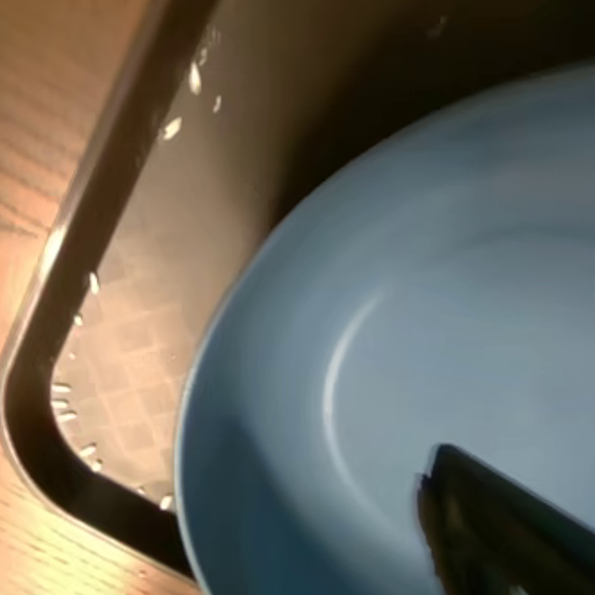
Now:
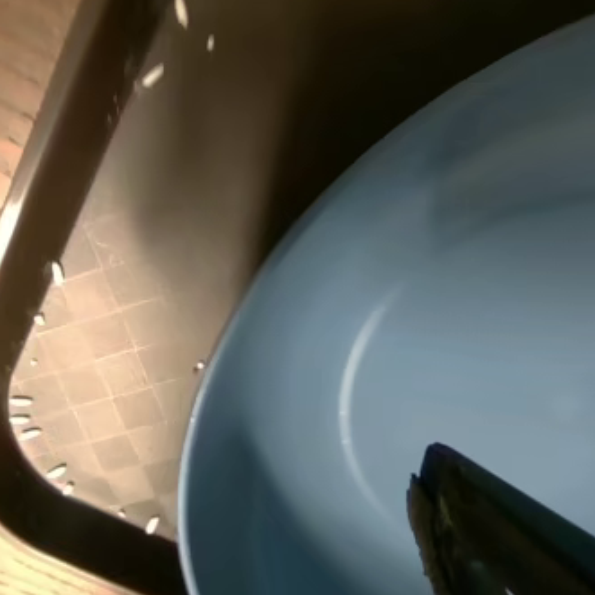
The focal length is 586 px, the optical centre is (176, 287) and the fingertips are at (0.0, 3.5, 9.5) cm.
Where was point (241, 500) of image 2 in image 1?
[237, 487]
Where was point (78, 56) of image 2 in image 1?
[114, 113]
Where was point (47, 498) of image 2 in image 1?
[79, 474]
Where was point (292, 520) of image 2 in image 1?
[285, 508]
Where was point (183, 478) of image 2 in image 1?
[177, 465]
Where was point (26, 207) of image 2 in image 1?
[70, 228]
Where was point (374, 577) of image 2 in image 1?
[360, 564]
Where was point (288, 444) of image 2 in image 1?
[277, 433]
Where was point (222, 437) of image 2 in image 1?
[214, 427]
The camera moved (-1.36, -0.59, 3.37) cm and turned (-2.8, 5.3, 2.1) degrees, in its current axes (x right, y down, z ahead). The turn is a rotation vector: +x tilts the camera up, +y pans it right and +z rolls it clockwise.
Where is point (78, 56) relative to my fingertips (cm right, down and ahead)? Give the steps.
Same point in image 1: (114, 113)
Lens distortion: small
Without the rotation = (114, 113) rotated by (2.8, -5.3, -2.1) degrees = (50, 82)
Parallax in x = 50 - 78 = -28 px
Pixels from centre = 50 - 176 = -126 px
Depth = (focal length * move right - pixels from centre * move ahead) / parallax = (586 * (-1.36) - (-126) * 3.37) / (-28) = (-796.96 - (-424.62)) / (-28) = -372.34 / (-28) = 13.3 cm
Right of the camera = (x - centre x) * depth / focal length = (78 - 176) * 13.3 / 586 = -2.2 cm
Down from the camera = (y - centre y) * depth / focal length = (56 - 287) * 13.3 / 586 = -5.2 cm
From the fingertips = (right, down, depth) - fingertips = (-2.2, -5.2, 13.3) - (0.0, 3.5, 9.5) = (-2.2, -8.7, 3.8) cm
Would the fingertips close on that exact spot? no
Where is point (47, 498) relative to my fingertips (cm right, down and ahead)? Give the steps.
Same point in image 1: (79, 474)
Lens distortion: small
Without the rotation = (79, 474) rotated by (2.8, -5.3, -2.1) degrees = (31, 451)
Parallax in y = 451 - 498 = -47 px
Pixels from centre = 451 - 287 = 164 px
Depth = (focal length * move down - pixels from centre * move ahead) / parallax = (586 * (-0.59) - 164 * 3.37) / (-47) = (-345.74 - 552.68) / (-47) = -898.42 / (-47) = 19.1 cm
Right of the camera = (x - centre x) * depth / focal length = (47 - 176) * 19.1 / 586 = -4.2 cm
Down from the camera = (y - centre y) * depth / focal length = (498 - 287) * 19.1 / 586 = 6.9 cm
From the fingertips = (right, down, depth) - fingertips = (-4.2, 6.9, 19.1) - (0.0, 3.5, 9.5) = (-4.2, 3.4, 9.6) cm
Would the fingertips close on that exact spot? no
